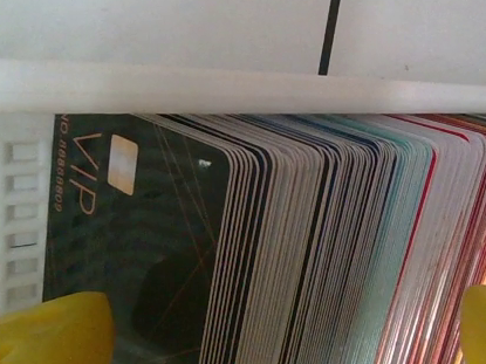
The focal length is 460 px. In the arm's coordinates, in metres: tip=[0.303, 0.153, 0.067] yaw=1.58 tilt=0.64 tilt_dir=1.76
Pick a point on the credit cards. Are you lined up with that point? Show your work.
Credit cards: at (368, 254)
Going straight down, the gripper lands at: (282, 312)
Offset right in the image ~ 0.021 m
Offset up in the image ~ 0.007 m
Image right, in the arm's axes = (cos(yaw), sin(yaw)) = (cos(1.58), sin(1.58)) = (-0.009, 1.000)
Image up, in the arm's axes = (-sin(yaw), cos(yaw)) = (-1.000, -0.009)
Move = offset right * image right + offset up * image up = 0.021 * (-0.009, 1.000) + 0.007 * (-1.000, -0.009) = (-0.007, 0.021) m
New position = tip + move = (0.303, 0.153) + (-0.007, 0.021) = (0.296, 0.174) m
Length of the move = sqrt((-0.007)**2 + 0.021**2) = 0.022 m
Lined up (within 0.02 m)? 0.022 >= 0.02, so no
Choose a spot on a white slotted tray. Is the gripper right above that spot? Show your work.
White slotted tray: at (134, 84)
Going straight down, the gripper lands at: (282, 312)
Offset right in the image ~ -0.020 m
Offset up in the image ~ 0.047 m
Image right, in the arm's axes = (cos(yaw), sin(yaw)) = (cos(1.58), sin(1.58)) = (-0.009, 1.000)
Image up, in the arm's axes = (-sin(yaw), cos(yaw)) = (-1.000, -0.009)
Move = offset right * image right + offset up * image up = -0.020 * (-0.009, 1.000) + 0.047 * (-1.000, -0.009) = (-0.047, -0.020) m
New position = tip + move = (0.303, 0.153) + (-0.047, -0.020) = (0.256, 0.133) m
Length of the move = sqrt((-0.047)**2 + (-0.020)**2) = 0.051 m
Lined up (within 0.02 m)? 0.051 >= 0.02, so no
